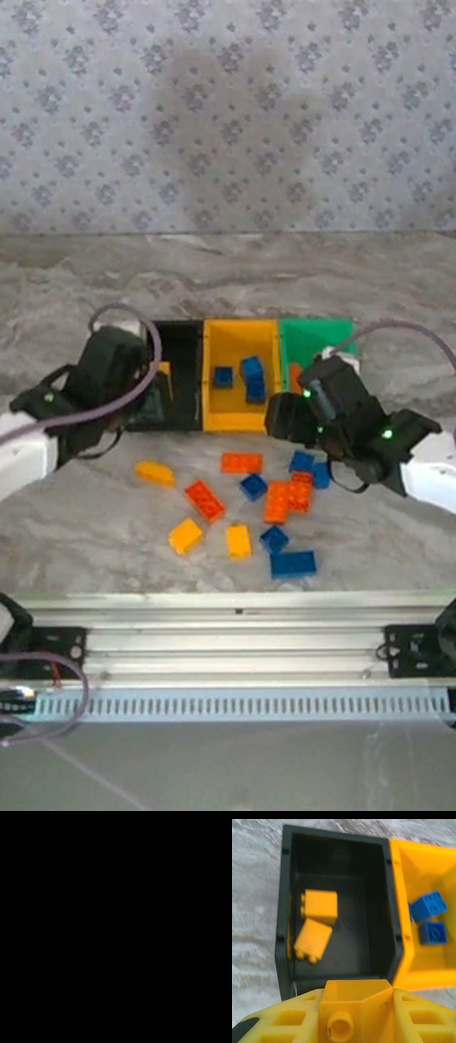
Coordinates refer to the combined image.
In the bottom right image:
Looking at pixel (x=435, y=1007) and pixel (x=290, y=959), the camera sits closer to pixel (x=435, y=1007).
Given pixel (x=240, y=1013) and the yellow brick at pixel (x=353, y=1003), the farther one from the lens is pixel (x=240, y=1013).
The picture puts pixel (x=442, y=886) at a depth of 0.28 m.
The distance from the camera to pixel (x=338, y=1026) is 0.07 m.
